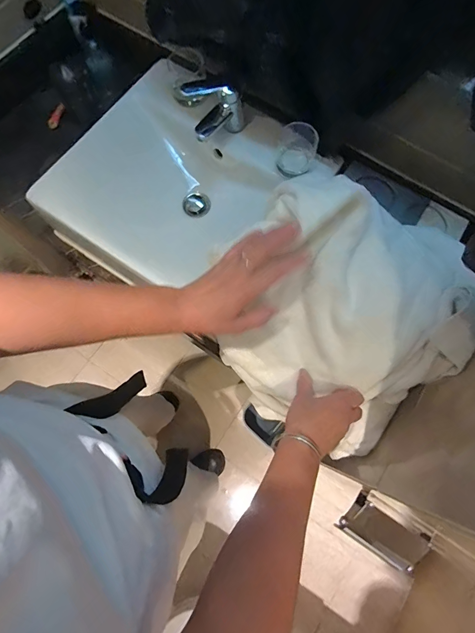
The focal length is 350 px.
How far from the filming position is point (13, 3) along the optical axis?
29.04 inches

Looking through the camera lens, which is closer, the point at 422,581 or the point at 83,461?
the point at 83,461

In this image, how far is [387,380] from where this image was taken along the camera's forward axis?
48.8 cm

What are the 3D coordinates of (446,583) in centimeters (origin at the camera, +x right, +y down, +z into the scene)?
(60.3, 77.0, 101.5)

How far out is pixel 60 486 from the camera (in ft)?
0.791

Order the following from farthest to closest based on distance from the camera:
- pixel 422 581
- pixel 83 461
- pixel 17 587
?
pixel 422 581 > pixel 83 461 > pixel 17 587

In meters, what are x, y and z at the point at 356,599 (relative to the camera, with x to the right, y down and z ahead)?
(0.370, 0.877, 1.090)

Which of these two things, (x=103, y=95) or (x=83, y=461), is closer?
(x=83, y=461)

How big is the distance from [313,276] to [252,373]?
0.586 ft

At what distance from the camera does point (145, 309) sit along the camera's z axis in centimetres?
38.7

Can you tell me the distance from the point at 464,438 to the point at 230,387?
932 millimetres

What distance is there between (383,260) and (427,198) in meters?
0.305

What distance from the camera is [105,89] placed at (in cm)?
84.6

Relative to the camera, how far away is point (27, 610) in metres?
0.168

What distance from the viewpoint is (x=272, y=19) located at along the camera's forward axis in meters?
0.519

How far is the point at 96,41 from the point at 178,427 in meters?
1.166

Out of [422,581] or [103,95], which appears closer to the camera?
[103,95]

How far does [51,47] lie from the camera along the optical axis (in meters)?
0.835

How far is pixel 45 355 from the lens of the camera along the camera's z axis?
3.785 feet

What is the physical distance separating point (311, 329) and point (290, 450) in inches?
6.44

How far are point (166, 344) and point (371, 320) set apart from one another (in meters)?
0.969

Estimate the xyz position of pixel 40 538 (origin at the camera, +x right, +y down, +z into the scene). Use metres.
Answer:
(-0.109, 0.123, 0.194)

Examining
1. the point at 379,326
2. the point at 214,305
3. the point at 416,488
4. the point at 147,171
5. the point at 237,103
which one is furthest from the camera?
the point at 147,171
